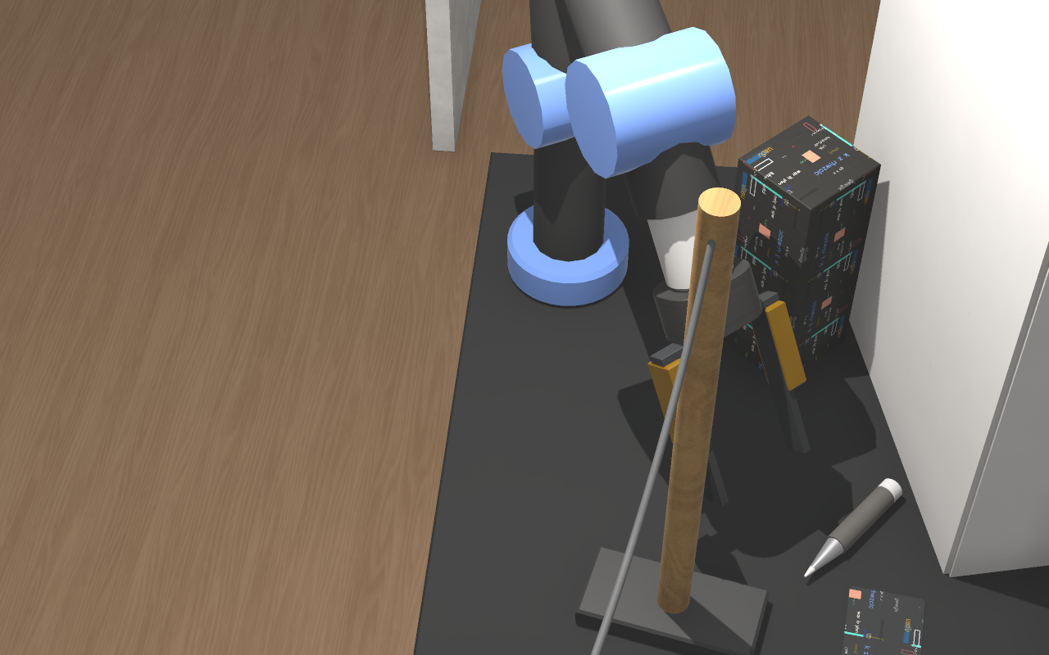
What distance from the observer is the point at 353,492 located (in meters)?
2.095

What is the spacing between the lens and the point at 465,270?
2351mm

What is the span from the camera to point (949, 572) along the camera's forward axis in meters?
1.254

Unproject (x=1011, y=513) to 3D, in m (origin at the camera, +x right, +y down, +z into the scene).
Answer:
(0.341, 0.131, 1.204)

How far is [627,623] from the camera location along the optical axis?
3.969 feet

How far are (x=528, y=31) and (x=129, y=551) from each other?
1.101 meters

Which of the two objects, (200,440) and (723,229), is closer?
(723,229)

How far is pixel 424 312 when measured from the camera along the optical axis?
2.298m

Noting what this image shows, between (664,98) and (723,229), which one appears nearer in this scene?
(723,229)

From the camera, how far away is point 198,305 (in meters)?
2.306

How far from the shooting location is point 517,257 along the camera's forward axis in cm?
142.9

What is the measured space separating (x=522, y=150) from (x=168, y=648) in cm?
93.6

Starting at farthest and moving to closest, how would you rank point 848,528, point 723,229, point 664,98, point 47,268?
point 47,268
point 848,528
point 664,98
point 723,229

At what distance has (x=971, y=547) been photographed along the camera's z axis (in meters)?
1.228

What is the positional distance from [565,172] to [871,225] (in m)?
0.242

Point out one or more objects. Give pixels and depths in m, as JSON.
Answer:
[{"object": "box", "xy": [805, 232], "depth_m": 1.253}]

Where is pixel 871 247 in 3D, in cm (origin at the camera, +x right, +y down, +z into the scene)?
(27.1, -6.3, 134.5)

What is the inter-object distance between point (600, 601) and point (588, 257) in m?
0.326
